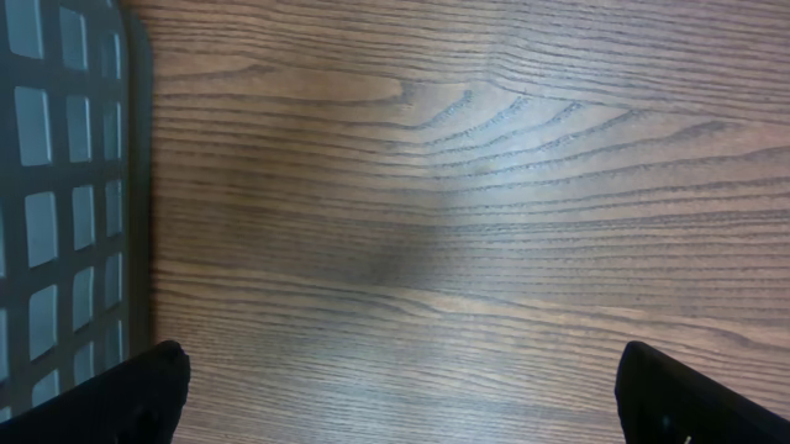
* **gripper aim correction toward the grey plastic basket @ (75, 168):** 128 mm to the left; 22 mm up
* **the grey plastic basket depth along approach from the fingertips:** 81 mm
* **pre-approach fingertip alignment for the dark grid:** 122 mm to the left; 59 mm up
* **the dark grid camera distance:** 134 mm
